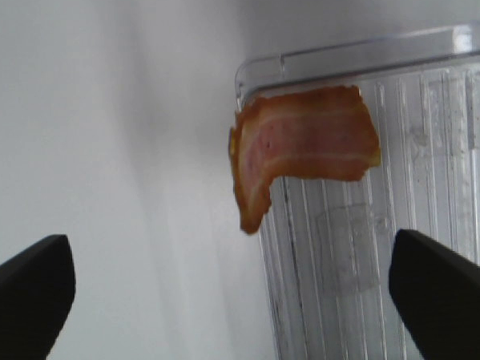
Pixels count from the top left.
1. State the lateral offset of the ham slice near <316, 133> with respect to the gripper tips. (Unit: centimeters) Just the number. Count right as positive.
+5
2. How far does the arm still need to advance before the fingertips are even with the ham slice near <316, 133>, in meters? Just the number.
0.10
